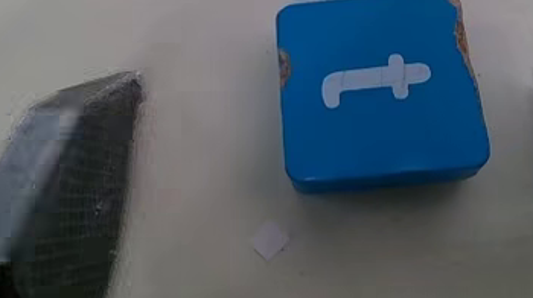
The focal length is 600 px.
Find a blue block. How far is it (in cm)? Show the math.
Pixel: (381, 104)
Opposite edges: (282, 100), (476, 81)
Apparent size = √((476 − 282)² + (100 − 81)²) = 195 px
Real size ≈ 2.9 cm
Depth = focal length × real size ÷ apparent size = 600 × 2.9 ÷ 195 = 8.9 cm
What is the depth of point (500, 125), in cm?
9.9
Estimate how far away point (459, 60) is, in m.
0.092
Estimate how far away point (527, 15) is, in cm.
10.6
